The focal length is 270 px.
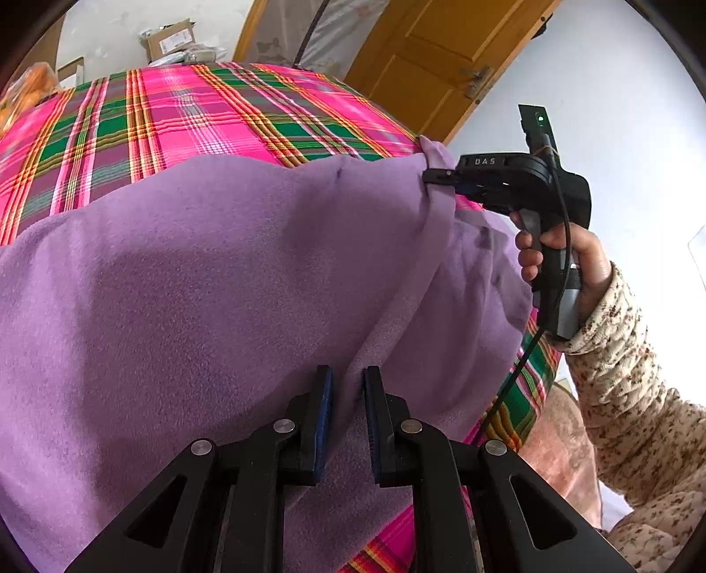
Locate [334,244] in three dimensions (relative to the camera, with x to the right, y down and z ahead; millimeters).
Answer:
(-10, -35, 158)

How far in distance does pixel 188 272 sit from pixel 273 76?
494 mm

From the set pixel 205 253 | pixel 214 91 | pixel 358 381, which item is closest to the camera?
pixel 205 253

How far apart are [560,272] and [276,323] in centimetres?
21.2

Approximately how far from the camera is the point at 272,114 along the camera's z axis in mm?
261

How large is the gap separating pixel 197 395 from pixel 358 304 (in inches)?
3.75

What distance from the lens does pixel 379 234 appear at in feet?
0.597

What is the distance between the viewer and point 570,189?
0.475ft

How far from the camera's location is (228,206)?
115 millimetres

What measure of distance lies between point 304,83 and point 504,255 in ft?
1.520

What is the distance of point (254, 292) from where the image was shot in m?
0.118

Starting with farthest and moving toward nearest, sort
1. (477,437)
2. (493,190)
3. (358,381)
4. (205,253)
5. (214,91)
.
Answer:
(214,91)
(493,190)
(477,437)
(358,381)
(205,253)

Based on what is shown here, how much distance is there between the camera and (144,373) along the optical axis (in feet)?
0.261

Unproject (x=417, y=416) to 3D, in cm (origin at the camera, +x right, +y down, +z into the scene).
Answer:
(3.6, 6.1, 13.6)

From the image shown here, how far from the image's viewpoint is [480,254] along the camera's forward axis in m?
0.241

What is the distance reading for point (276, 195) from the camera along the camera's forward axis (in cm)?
13.7

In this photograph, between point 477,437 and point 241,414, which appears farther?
point 477,437

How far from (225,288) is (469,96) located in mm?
1218

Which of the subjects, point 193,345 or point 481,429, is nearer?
point 193,345

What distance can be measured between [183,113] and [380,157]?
0.789ft

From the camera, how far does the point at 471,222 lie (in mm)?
279

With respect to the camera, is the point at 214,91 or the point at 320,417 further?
the point at 214,91

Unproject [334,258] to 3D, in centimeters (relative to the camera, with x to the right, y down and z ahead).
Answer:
(-1.0, -2.6, 15.5)
